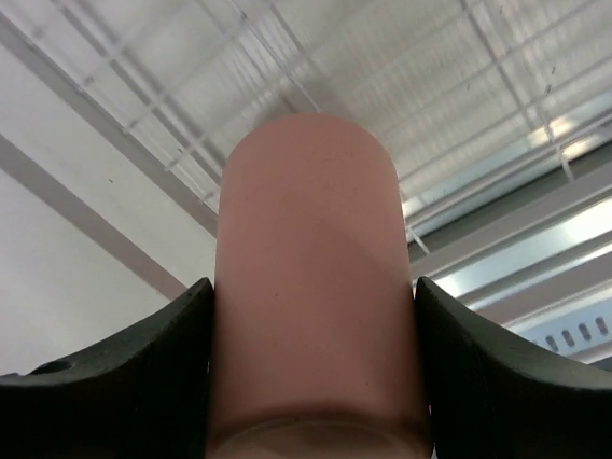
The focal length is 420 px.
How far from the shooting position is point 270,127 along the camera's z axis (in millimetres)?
171

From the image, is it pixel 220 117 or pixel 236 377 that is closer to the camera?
pixel 236 377

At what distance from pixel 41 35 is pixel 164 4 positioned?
69 millimetres

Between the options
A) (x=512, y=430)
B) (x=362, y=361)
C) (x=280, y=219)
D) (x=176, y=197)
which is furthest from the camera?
(x=176, y=197)

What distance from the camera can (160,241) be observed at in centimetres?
28.2

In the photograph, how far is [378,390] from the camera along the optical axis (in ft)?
0.35

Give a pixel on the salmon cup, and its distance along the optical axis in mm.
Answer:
[309, 242], 135 mm

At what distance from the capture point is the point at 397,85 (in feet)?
0.70

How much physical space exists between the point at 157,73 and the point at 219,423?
0.601 ft

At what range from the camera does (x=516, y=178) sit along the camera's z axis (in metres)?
0.23

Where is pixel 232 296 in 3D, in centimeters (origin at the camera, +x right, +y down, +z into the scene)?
(-2.3, 2.1, 13.3)

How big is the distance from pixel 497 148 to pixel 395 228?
111mm

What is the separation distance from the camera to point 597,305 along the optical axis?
268 mm

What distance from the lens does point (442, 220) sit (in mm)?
253

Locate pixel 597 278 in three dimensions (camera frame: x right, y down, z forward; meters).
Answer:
(0.122, 0.020, 0.170)

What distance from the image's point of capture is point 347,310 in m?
0.12

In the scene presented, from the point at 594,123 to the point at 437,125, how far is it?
80mm
